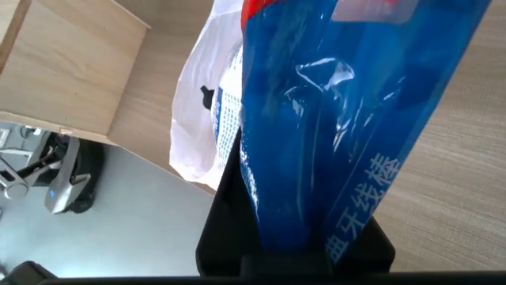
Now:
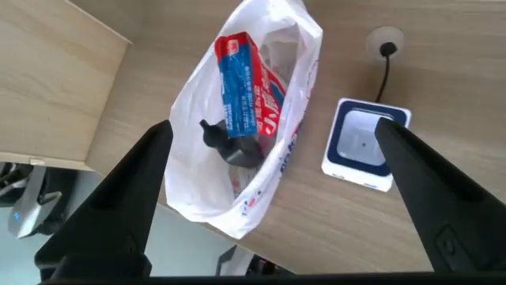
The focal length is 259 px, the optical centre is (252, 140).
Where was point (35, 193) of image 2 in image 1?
[68, 174]
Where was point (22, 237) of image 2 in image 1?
[56, 213]
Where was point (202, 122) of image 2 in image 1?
[203, 88]
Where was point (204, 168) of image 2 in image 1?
[207, 136]
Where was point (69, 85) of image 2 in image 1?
[95, 64]
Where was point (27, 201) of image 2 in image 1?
[61, 181]
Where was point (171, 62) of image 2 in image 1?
[184, 44]
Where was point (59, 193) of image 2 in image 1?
[89, 175]
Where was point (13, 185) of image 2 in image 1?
[49, 166]
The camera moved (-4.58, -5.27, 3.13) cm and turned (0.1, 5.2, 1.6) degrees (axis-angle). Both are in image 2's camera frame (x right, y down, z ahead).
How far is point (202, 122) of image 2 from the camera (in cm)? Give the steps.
Match in image 1: (203, 88)
Lens distortion: small
With the camera's turn undone = (203, 88) rotated by (-0.1, -5.2, -1.6) degrees = (177, 89)
Shift in y = 89 - 122 = -33 px
Pixels from centre = 89 - 140 = -51 px
Depth = (focal length × move down - pixels from centre × move ahead) / shift = (259 × (-5.27) - (-51) × 3.13) / (-33) = (-1364.93 - (-159.63)) / (-33) = -1205.3 / (-33) = 36.5 cm
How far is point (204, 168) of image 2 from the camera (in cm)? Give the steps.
Match in image 1: (207, 136)
Lens distortion: small
With the camera's turn undone = (207, 136) rotated by (-0.1, -5.2, -1.6) degrees = (182, 138)
Shift in y = 138 - 168 = -30 px
Pixels from centre = 138 - 140 = -2 px
Depth = (focal length × move down - pixels from centre × move ahead) / shift = (259 × (-5.27) - (-2) × 3.13) / (-30) = (-1364.93 - (-6.26)) / (-30) = -1358.67 / (-30) = 45.3 cm
